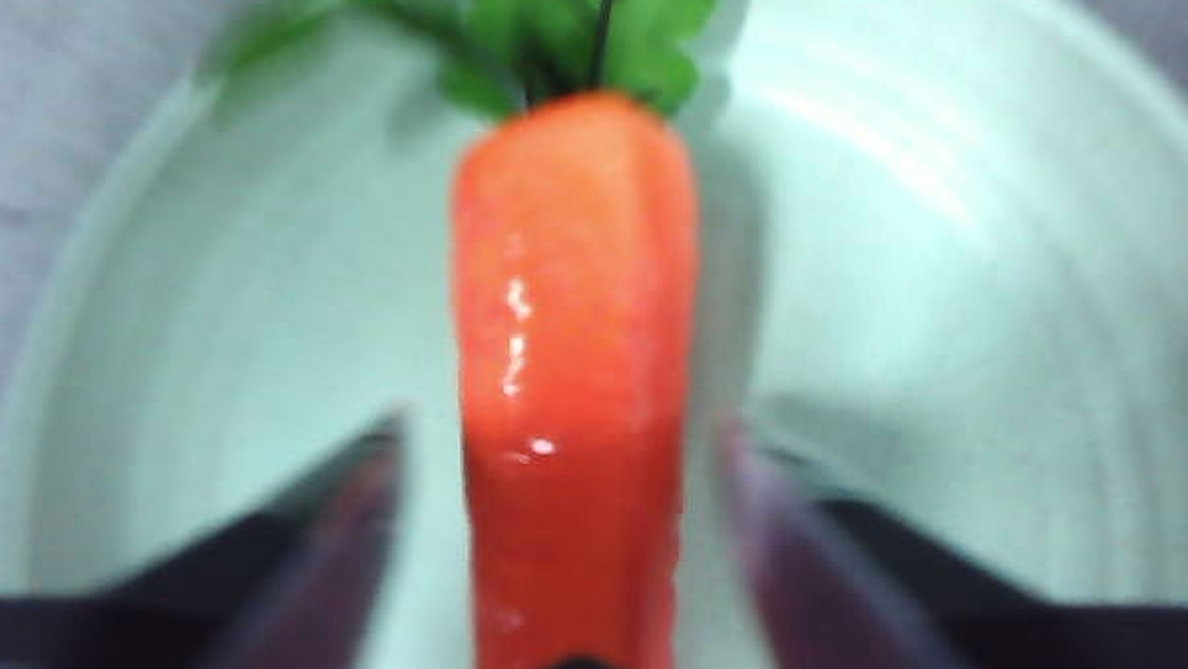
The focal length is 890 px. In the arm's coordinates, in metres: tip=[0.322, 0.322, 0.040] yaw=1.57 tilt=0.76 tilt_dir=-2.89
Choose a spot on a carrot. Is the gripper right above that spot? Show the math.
Carrot: pixel (572, 381)
Going straight down, the gripper lands at: (566, 429)
Offset right in the picture ~ 0.004 m
Offset up in the picture ~ 0.003 m
Picture right, in the arm's axes = (cos(yaw), sin(yaw)) = (cos(1.57), sin(1.57)) = (0.001, 1.000)
Picture up, in the arm's axes = (-sin(yaw), cos(yaw)) = (-1.000, 0.001)
Move = offset right * picture right + offset up * picture up = 0.004 * (0.001, 1.000) + 0.003 * (-1.000, 0.001) = (-0.003, 0.004) m
New position = tip + move = (0.322, 0.322) + (-0.003, 0.004) = (0.319, 0.326) m
Length of the move = sqrt((-0.003)**2 + 0.004**2) = 0.005 m
Lined up (within 0.02 m)? 0.005 < 0.02, so yes
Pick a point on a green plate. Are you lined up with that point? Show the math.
Green plate: pixel (950, 281)
Going straight down, the gripper lands at: (566, 429)
Offset right in the picture ~ 0.060 m
Offset up in the picture ~ 0.026 m
Picture right, in the arm's axes = (cos(yaw), sin(yaw)) = (cos(1.57), sin(1.57)) = (0.001, 1.000)
Picture up, in the arm's axes = (-sin(yaw), cos(yaw)) = (-1.000, 0.001)
Move = offset right * picture right + offset up * picture up = 0.060 * (0.001, 1.000) + 0.026 * (-1.000, 0.001) = (-0.026, 0.060) m
New position = tip + move = (0.322, 0.322) + (-0.026, 0.060) = (0.296, 0.382) m
Length of the move = sqrt((-0.026)**2 + 0.060**2) = 0.065 m
Lined up (within 0.02 m)? 0.065 >= 0.02, so no
